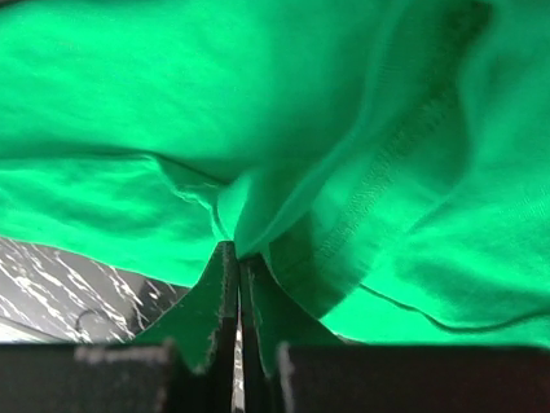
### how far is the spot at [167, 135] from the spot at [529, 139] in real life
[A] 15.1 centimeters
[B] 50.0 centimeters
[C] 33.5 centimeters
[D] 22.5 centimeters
A

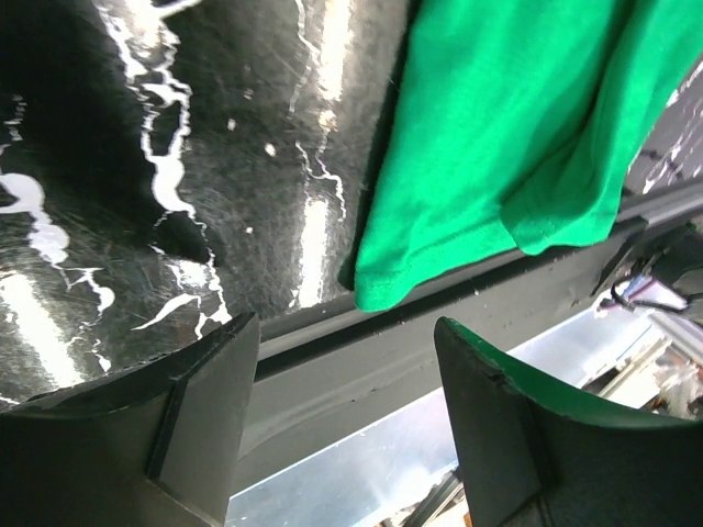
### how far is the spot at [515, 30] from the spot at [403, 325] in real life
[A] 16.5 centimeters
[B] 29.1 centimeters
A

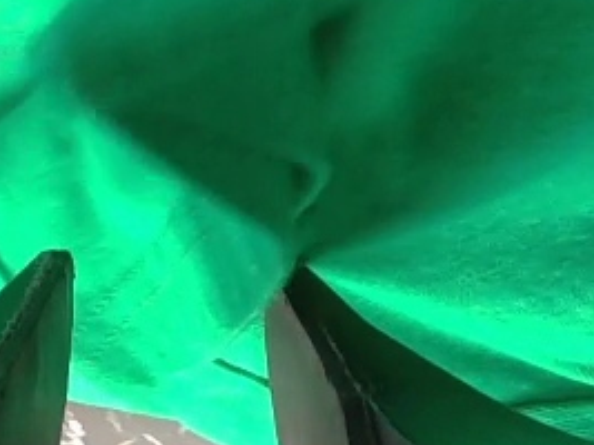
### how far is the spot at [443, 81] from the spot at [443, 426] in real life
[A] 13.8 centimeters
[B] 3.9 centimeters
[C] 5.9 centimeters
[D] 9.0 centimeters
C

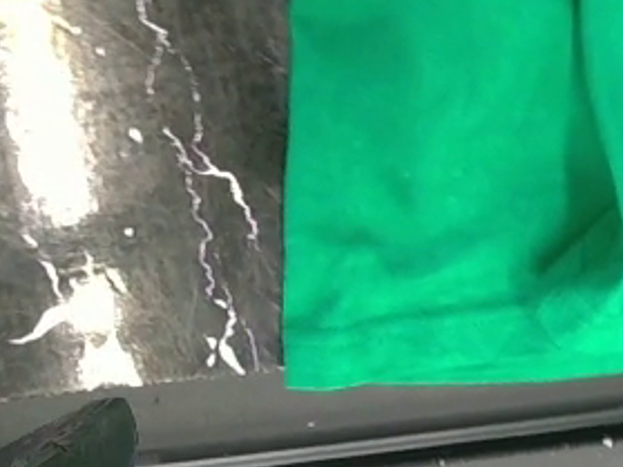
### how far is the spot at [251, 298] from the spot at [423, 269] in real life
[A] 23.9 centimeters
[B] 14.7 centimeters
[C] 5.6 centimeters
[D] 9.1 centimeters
C

